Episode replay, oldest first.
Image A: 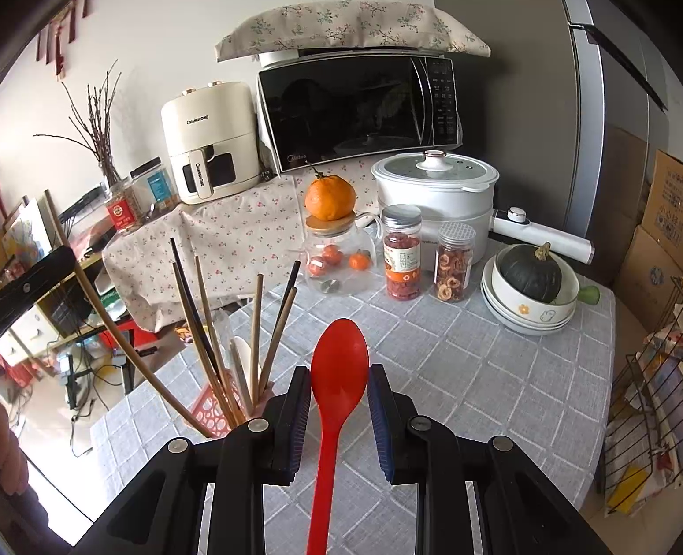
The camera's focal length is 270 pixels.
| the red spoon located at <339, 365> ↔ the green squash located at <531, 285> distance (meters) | 0.321 |
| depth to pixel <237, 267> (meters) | 0.678 |
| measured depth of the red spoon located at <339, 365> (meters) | 0.114 |
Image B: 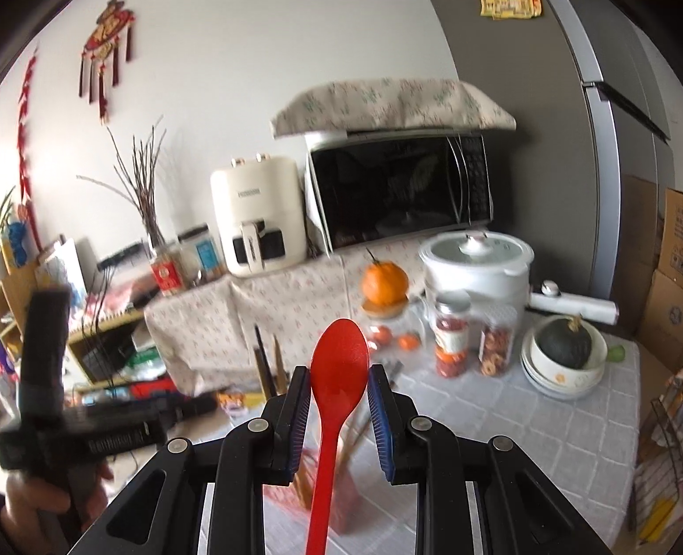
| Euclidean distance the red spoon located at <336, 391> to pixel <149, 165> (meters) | 1.002 |
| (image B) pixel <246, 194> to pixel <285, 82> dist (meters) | 0.497 |
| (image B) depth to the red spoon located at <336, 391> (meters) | 0.109 |
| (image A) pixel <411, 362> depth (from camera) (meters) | 0.344 |
